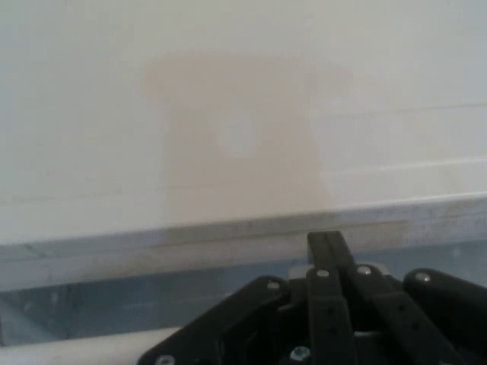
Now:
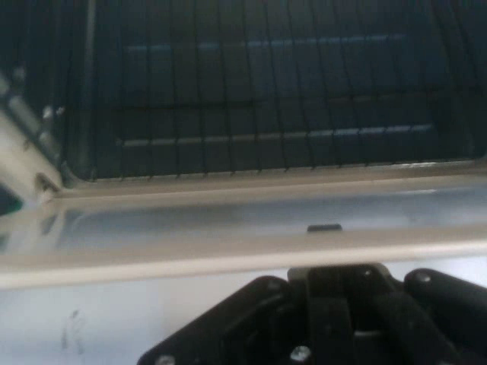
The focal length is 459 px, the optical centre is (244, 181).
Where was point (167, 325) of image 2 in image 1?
out of view
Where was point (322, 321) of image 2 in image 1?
on the gripper
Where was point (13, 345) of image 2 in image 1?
out of view
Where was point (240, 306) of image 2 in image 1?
on the gripper
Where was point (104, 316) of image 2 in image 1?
out of view
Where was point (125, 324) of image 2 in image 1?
out of view
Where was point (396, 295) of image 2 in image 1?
on the gripper
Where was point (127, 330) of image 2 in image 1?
out of view
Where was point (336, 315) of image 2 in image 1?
on the gripper
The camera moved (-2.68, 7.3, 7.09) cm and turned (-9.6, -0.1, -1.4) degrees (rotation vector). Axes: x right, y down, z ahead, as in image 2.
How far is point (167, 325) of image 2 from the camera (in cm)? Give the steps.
Same point in image 1: out of view, so can't triangulate
Depth by eye ≈ 36.6 cm
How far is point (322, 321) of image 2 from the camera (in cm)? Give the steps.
Same point in image 1: it moves with the camera, so can't triangulate
Depth by eye ≈ 10.7 cm
